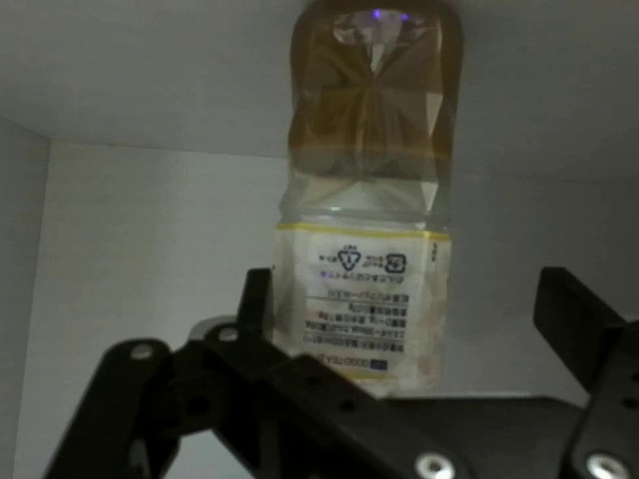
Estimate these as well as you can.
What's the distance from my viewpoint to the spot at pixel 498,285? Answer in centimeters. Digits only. 43.3
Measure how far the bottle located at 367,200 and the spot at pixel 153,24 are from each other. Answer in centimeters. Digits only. 12.6
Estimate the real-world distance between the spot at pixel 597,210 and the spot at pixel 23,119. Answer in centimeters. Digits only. 47.5
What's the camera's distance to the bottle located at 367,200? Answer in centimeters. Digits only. 15.1
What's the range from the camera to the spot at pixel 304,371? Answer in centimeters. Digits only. 9.4
